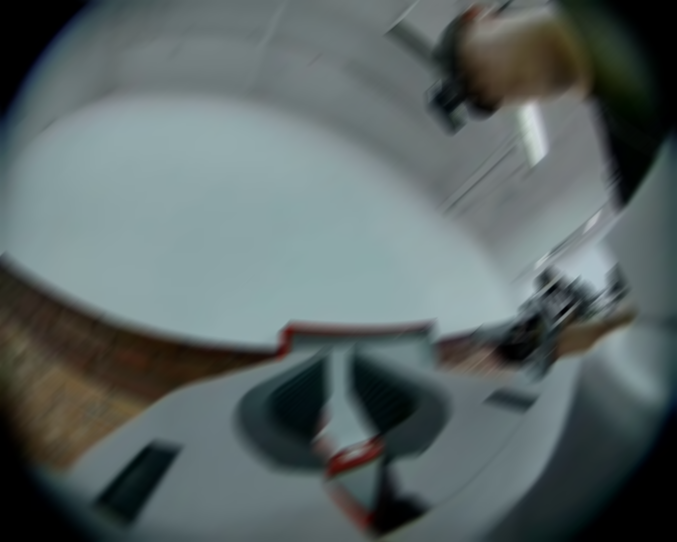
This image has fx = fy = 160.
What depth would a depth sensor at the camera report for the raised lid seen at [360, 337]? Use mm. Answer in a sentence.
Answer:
Along the camera's viewing axis, the raised lid seen at [360, 337] is 290 millimetres out.
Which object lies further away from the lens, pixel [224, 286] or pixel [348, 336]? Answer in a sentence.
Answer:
Looking at pixel [224, 286] and pixel [348, 336], the one further back is pixel [348, 336].
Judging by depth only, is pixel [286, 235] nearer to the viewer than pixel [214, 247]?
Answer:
Nope
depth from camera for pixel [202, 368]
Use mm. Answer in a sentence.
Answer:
Pixel [202, 368] is at a depth of 236 millimetres.
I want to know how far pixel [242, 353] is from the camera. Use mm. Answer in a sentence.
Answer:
Pixel [242, 353] appears at a camera distance of 292 millimetres.
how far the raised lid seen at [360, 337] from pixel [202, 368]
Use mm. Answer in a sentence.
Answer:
The 3D distance between the raised lid seen at [360, 337] and pixel [202, 368] comes to 332 millimetres.
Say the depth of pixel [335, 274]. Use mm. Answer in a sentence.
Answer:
The estimated depth of pixel [335, 274] from the camera is 341 millimetres.
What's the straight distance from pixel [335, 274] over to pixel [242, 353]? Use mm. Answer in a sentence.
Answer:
The distance of pixel [335, 274] from pixel [242, 353] is about 267 millimetres.
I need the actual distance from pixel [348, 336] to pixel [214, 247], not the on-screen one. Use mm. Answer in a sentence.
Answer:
The distance separating pixel [348, 336] and pixel [214, 247] is roughly 289 millimetres.
